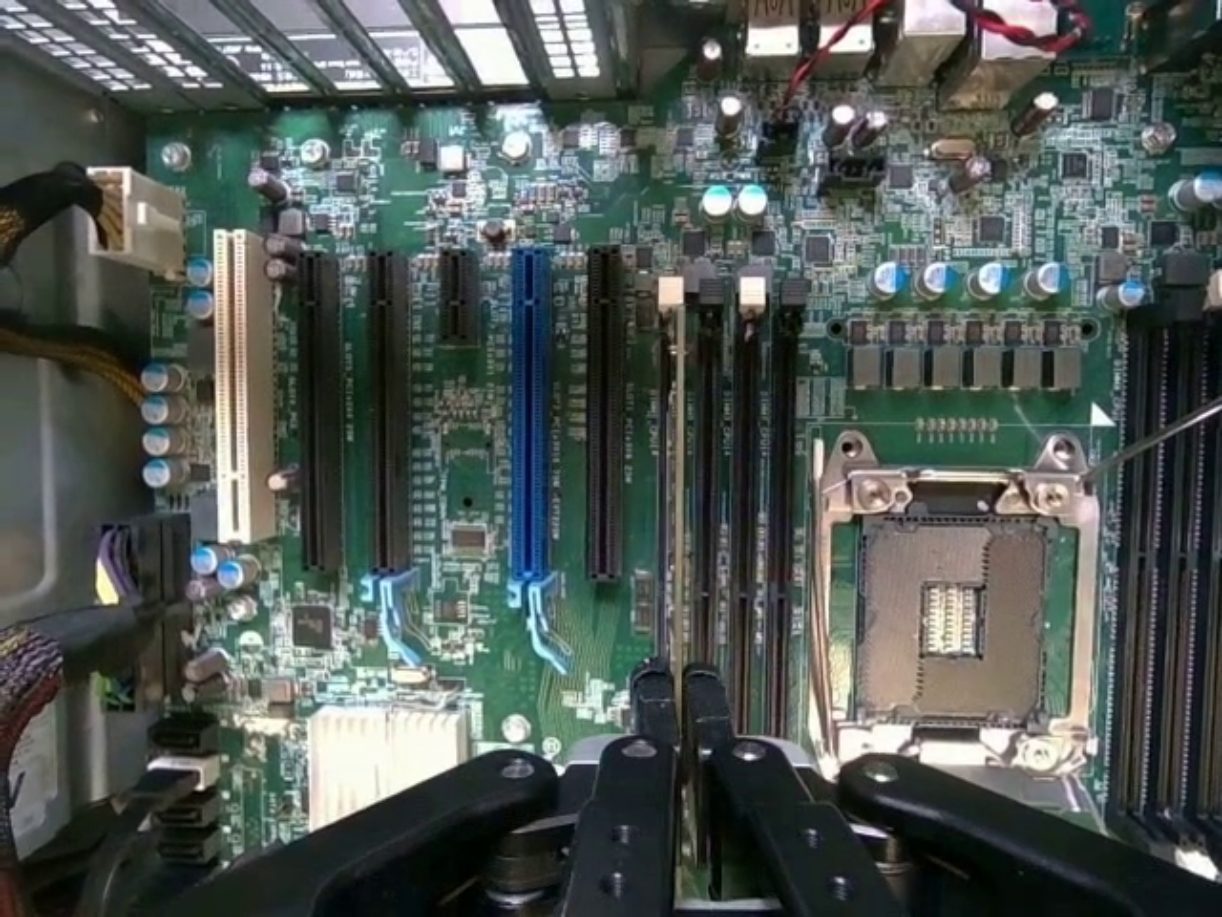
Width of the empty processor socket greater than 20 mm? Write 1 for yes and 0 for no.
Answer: 1
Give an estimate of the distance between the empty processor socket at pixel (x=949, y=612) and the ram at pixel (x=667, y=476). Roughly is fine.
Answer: roughly 86 mm
